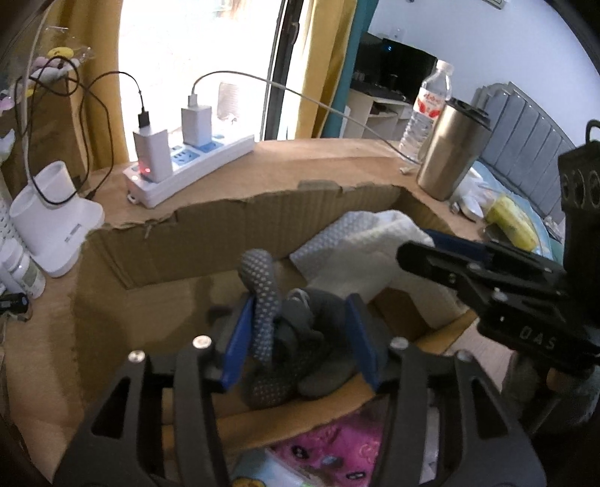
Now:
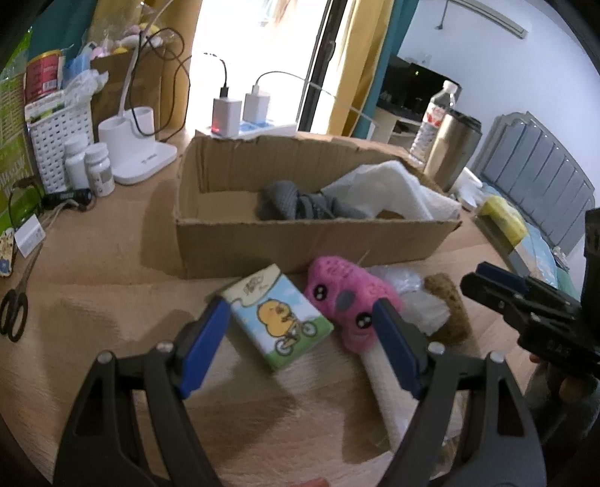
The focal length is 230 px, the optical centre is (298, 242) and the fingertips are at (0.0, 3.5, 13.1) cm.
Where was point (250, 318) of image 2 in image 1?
out of view
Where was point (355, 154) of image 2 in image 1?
[338, 198]
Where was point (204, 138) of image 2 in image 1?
[103, 232]
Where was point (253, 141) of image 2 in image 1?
[171, 219]
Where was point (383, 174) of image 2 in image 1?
[384, 242]
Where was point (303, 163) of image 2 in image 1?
[258, 231]
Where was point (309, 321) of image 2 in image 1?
out of view
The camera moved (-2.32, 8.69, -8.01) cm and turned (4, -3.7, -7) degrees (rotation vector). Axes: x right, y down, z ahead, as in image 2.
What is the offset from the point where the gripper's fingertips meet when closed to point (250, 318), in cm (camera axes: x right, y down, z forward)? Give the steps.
In image 1: out of view, so can't triangulate
Depth ≈ 13.2 cm
Right of the camera ≈ -2.9 cm
Down from the camera ≈ 4.6 cm
From the fingertips = (right, down, depth) - fingertips = (-2.9, 4.6, 13.2) - (0.0, 3.5, 13.1) = (-2.9, 1.1, 0.1) cm
Is that point where the fingertips would close? maybe
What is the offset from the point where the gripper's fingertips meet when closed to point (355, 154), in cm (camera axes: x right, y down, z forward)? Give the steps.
In image 1: (338, 198)
Lens distortion: too large to triangulate
Depth ≈ 25.3 cm
Right of the camera ≈ 6.8 cm
Down from the camera ≈ -10.4 cm
From the fingertips = (right, down, depth) - fingertips = (6.8, -10.4, 25.3) - (0.0, 3.5, 13.1) = (6.8, -13.9, 12.2) cm
Is that point where the fingertips would close? no
